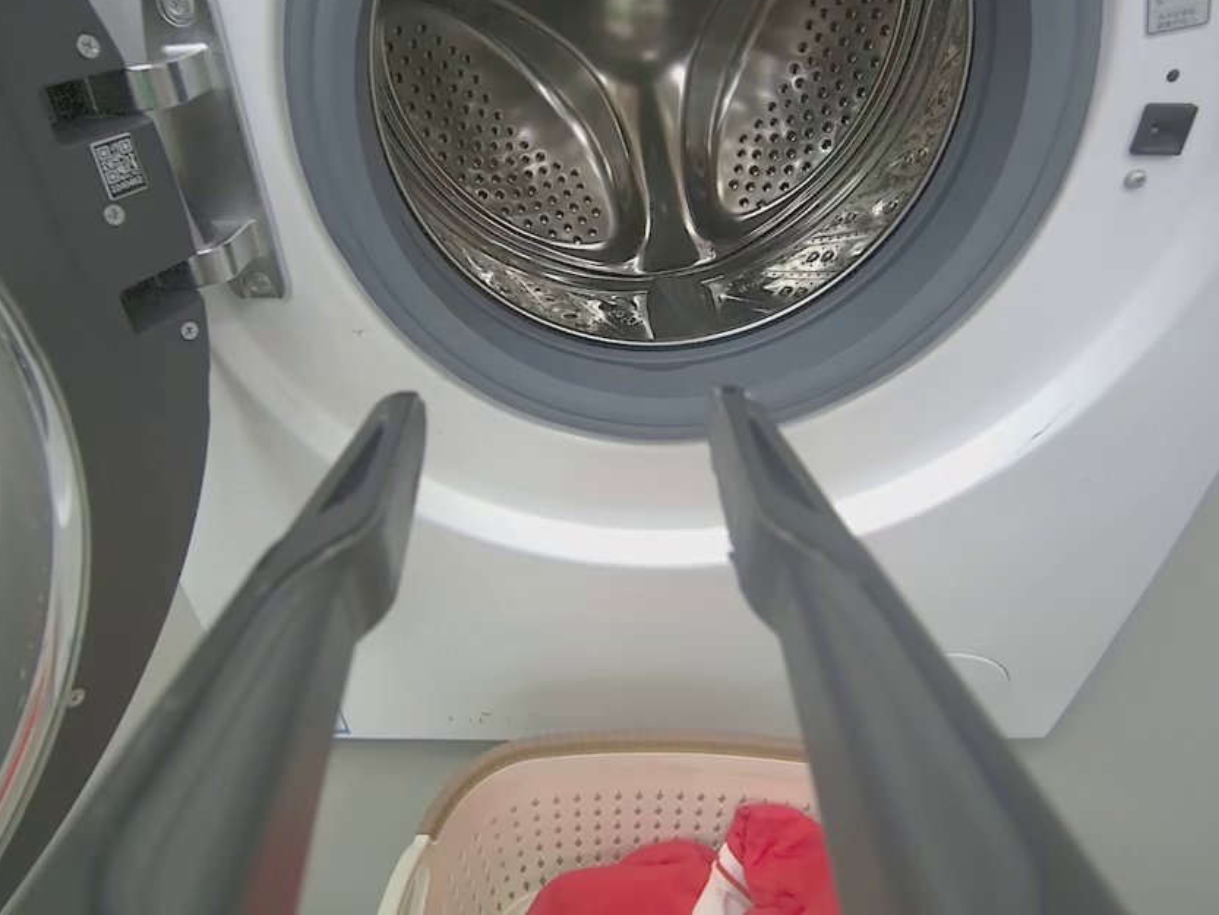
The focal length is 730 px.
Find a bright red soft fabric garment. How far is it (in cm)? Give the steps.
Location: (654, 880)
Edges: (558, 877), (707, 877)
Size in pixels = 707 - 558 = 149 px
Actual size ~ 9.3 cm
Distance from the camera = focal length * actual size / size in pixels = 730 * 9.3 / 149 = 45.6 cm
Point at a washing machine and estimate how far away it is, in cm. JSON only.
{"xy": [173, 199], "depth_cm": 28.5}
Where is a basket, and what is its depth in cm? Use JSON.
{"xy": [564, 800], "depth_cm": 44.5}
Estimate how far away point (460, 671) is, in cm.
50.4
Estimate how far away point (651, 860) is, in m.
0.458
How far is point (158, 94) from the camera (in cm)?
27.6
